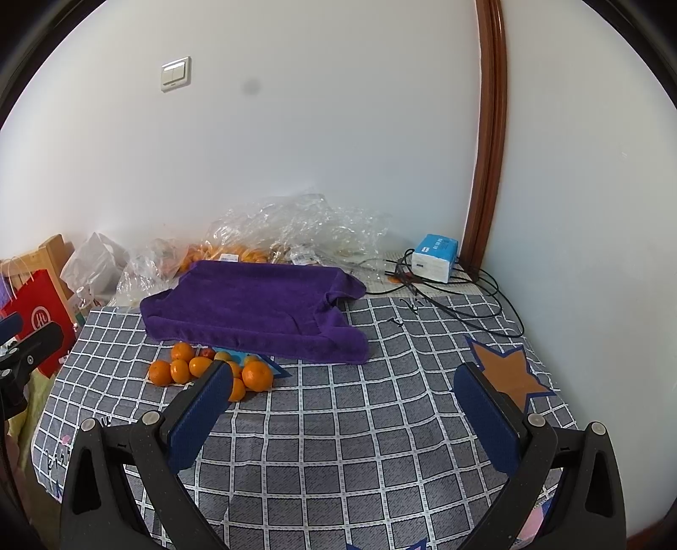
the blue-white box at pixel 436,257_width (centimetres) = 9.4
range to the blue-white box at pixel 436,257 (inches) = 21.0
